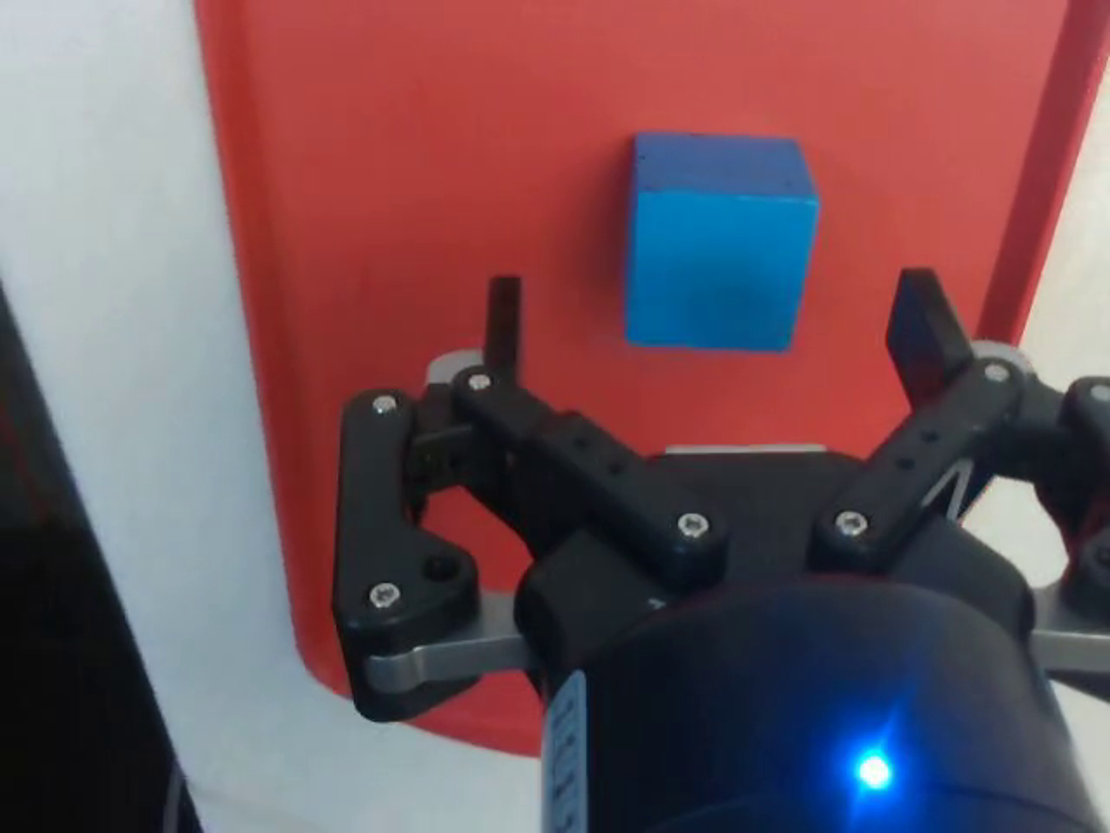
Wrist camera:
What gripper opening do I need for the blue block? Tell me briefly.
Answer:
The blue block: about 1.8 in.
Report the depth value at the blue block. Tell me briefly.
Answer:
10.3 in, roughly.
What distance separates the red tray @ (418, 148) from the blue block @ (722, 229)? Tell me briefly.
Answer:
Around 4.7 in, point to point.
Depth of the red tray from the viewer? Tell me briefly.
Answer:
About 13.2 in.
